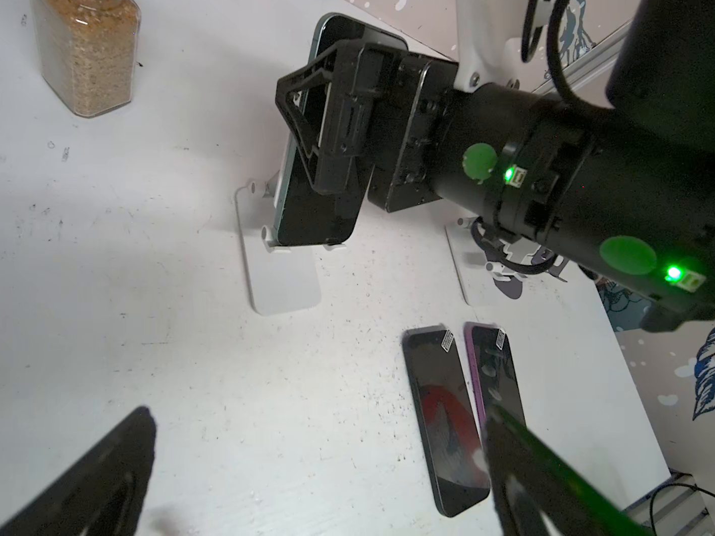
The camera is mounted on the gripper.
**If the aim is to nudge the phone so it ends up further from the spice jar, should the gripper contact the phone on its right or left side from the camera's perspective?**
Left.

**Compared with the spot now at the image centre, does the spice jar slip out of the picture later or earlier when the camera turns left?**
Later.

